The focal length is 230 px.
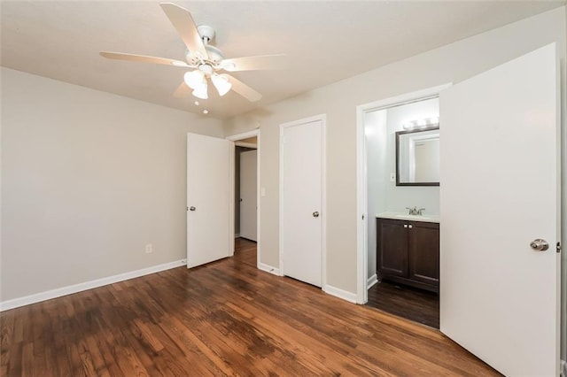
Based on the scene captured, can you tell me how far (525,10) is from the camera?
5.10 ft

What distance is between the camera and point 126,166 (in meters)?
3.12

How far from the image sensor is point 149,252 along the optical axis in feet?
10.9

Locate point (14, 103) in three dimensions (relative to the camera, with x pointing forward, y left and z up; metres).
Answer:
(2.36, 2.79, 0.89)

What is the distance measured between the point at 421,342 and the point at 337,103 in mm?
2401

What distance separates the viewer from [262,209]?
11.5 ft

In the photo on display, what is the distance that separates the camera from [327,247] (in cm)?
273

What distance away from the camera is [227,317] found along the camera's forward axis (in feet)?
7.16

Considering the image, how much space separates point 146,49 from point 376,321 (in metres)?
3.20

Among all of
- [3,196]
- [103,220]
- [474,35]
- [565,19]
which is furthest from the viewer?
[103,220]

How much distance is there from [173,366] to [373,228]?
8.34 ft

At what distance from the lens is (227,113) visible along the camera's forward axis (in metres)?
3.85

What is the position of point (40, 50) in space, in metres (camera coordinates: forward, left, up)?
(2.01, 2.15, 1.23)

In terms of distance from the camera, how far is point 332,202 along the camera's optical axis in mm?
2688

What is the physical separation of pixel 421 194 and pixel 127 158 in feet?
13.3

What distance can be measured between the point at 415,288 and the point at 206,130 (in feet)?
12.9

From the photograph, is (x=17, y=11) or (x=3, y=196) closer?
(x=17, y=11)

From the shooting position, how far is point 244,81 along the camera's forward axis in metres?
2.58

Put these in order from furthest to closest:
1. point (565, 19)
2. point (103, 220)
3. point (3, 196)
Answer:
point (103, 220)
point (3, 196)
point (565, 19)

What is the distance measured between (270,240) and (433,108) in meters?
2.87

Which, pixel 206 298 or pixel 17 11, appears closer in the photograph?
pixel 17 11

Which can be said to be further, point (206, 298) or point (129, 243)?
point (129, 243)

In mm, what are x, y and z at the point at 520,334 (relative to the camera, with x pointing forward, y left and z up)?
(1433, -1493, -918)
